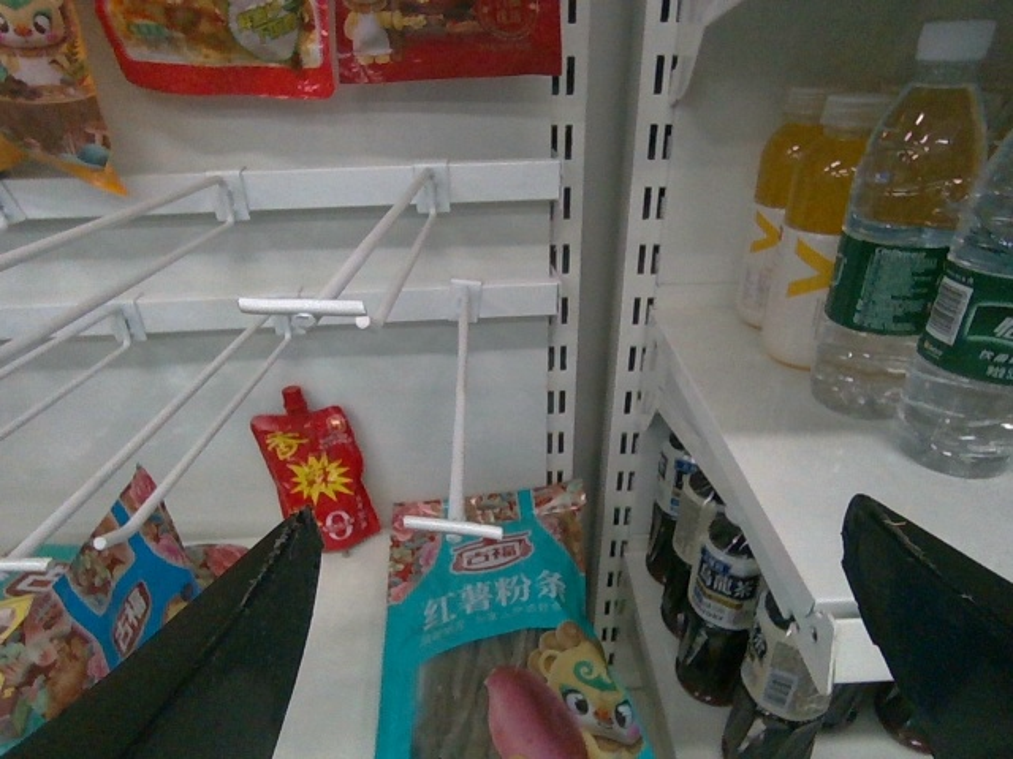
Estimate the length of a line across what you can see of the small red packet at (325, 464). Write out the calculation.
Actual size ≈ 8.6 cm
Edge pixels: (276, 482), (359, 452)
Size in pixels = √((359 - 276)² + (482 - 452)²) = 88 px
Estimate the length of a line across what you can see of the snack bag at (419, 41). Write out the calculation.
Actual size ≈ 14.6 cm
Edge pixels: (337, 41), (561, 41)
Size in pixels = 561 - 337 = 224 px
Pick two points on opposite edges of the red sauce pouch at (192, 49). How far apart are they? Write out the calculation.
Actual size ≈ 13.7 cm
Edge pixels: (114, 49), (328, 49)
Size in pixels = 328 - 114 = 214 px
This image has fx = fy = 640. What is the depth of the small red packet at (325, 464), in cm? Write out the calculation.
Distance = focal length · actual size / size in pixels = 640 · 8.6 / 88 = 62.5 cm
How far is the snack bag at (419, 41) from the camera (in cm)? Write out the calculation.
Distance = focal length · actual size / size in pixels = 640 · 14.6 / 224 = 41.7 cm
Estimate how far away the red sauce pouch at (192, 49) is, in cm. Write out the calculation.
Distance = focal length · actual size / size in pixels = 640 · 13.7 / 214 = 41.0 cm
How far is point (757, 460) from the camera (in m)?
0.376
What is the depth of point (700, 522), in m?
0.533
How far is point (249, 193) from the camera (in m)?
0.472
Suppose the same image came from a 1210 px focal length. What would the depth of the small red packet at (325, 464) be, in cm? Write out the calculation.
Distance = focal length · actual size / size in pixels = 1210 · 8.6 / 88 = 118.2 cm
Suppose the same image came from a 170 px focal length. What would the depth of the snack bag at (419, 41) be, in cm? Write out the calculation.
Distance = focal length · actual size / size in pixels = 170 · 14.6 / 224 = 11.1 cm
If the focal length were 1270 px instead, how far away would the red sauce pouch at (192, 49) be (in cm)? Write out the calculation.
Distance = focal length · actual size / size in pixels = 1270 · 13.7 / 214 = 81.3 cm
